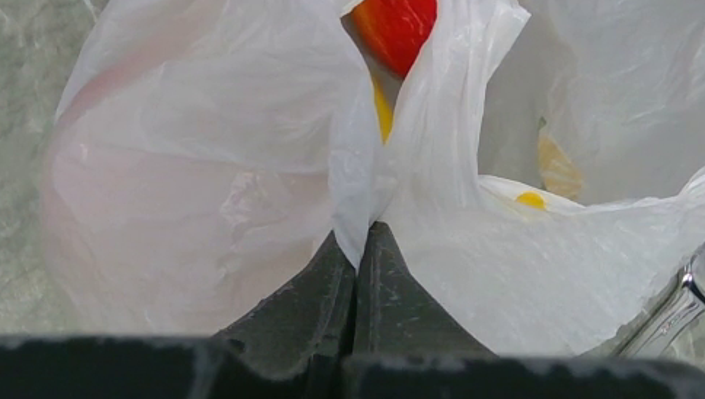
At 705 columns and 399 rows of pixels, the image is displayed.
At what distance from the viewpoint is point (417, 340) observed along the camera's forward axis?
80 millimetres

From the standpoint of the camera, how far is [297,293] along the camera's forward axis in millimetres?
99

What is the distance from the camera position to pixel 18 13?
29.5cm

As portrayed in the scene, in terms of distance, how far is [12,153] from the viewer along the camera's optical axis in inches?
11.53

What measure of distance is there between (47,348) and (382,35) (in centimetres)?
29.3

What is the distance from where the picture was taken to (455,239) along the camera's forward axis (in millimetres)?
165

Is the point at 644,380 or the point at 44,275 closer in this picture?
the point at 644,380

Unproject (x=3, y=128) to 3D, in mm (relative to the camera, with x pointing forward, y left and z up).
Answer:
(292, 158, 32)

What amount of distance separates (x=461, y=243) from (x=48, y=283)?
212 mm

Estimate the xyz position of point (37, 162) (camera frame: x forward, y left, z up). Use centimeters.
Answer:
(29.5, 14.4, 1.7)

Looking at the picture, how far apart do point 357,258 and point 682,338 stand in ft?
1.14

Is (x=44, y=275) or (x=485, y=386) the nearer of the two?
(x=485, y=386)

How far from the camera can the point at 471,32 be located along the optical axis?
0.15 metres

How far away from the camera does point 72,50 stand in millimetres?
301

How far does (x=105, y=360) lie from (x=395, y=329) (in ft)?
0.17

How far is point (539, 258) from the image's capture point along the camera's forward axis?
174 mm

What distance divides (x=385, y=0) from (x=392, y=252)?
216 mm

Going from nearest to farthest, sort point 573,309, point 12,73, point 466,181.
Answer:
point 466,181 → point 573,309 → point 12,73

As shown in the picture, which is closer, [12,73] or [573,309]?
[573,309]

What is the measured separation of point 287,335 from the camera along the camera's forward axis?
0.08 metres

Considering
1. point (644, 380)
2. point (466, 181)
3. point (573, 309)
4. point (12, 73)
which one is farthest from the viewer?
point (12, 73)

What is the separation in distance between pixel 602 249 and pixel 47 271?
23.8 centimetres

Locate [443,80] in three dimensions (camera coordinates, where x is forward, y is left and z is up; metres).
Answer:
(0.152, -0.023, 0.029)
